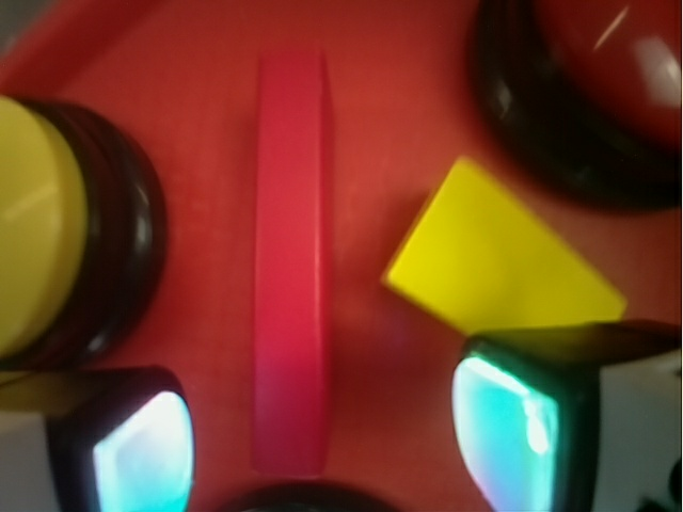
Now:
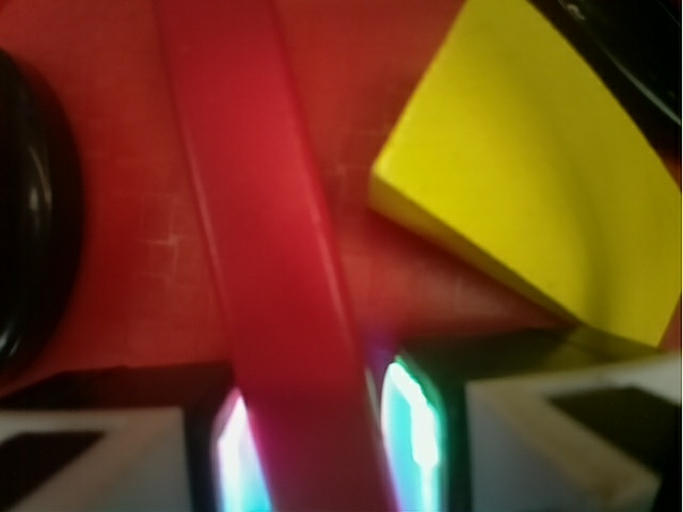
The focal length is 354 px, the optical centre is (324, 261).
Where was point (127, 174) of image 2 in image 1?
[197, 221]
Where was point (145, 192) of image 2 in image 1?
[210, 234]
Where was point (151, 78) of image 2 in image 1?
[213, 155]
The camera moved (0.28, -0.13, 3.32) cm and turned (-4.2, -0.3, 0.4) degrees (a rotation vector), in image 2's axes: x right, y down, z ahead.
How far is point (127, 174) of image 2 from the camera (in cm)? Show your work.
Same point in image 1: (197, 221)
Lens distortion: small
With the camera's turn undone = (197, 221) rotated by (4.2, 0.3, -0.4) degrees = (197, 195)
Parallax in x = 197 - 127 = 70 px
Pixels from centre = 197 - 324 = -127 px
Depth = (focal length * move right - pixels from centre * move ahead) / parallax = (354 * 0.28 - (-127) * 3.32) / 70 = (99.12 - (-421.64)) / 70 = 520.76 / 70 = 7.4 cm
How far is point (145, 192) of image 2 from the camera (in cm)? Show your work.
Same point in image 1: (210, 234)
Lens distortion: small
With the camera's turn undone = (210, 234) rotated by (4.2, 0.3, -0.4) degrees = (211, 209)
Parallax in x = 211 - 145 = 66 px
Pixels from centre = 211 - 324 = -113 px
Depth = (focal length * move right - pixels from centre * move ahead) / parallax = (354 * 0.28 - (-113) * 3.32) / 66 = (99.12 - (-375.16)) / 66 = 474.28 / 66 = 7.2 cm
